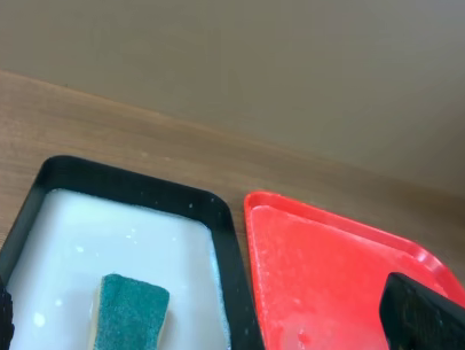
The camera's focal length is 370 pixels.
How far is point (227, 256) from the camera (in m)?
0.348
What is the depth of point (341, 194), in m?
0.605
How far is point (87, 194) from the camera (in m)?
0.374
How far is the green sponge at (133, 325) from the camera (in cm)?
24.9
